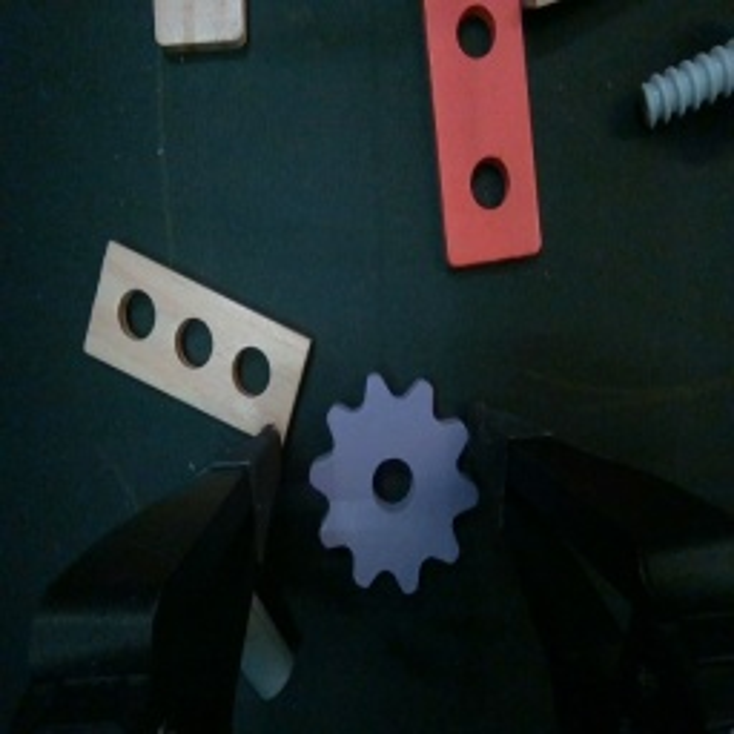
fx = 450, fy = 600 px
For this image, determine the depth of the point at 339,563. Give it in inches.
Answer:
Along the camera's viewing axis, the point at 339,563 is 4.9 in out.
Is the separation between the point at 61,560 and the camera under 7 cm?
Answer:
nope
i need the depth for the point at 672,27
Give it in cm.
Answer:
The estimated depth of the point at 672,27 from the camera is 11.7 cm.
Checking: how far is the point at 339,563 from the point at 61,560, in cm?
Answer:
The segment joining the point at 339,563 and the point at 61,560 has a length of 8.0 cm.
